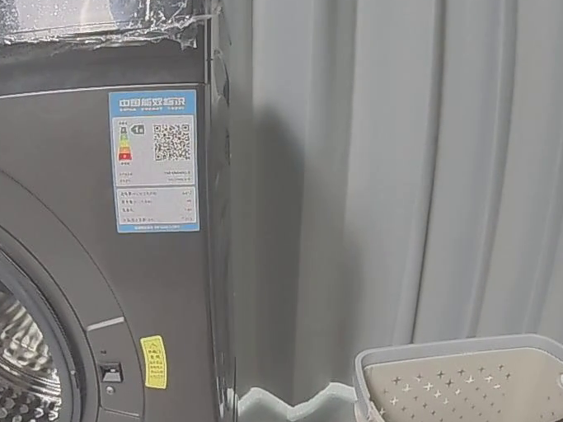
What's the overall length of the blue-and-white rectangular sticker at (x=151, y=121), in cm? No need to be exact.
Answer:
11 cm
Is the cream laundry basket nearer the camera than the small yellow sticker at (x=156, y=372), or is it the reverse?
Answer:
the small yellow sticker
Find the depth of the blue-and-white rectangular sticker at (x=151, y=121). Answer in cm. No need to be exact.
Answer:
31 cm
